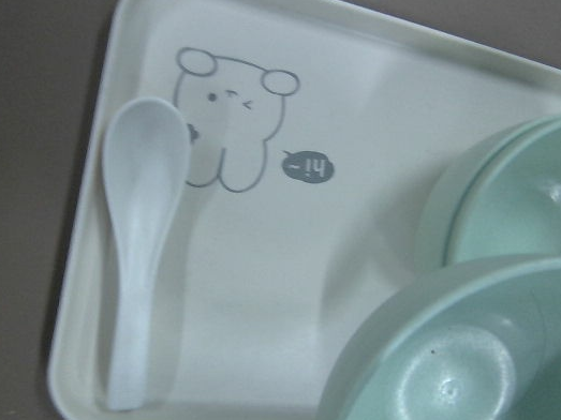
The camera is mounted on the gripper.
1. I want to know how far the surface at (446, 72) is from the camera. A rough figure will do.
27 centimetres
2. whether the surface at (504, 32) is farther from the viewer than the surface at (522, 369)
Yes
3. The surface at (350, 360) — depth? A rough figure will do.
15 centimetres
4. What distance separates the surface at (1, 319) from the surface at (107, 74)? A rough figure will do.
12 centimetres
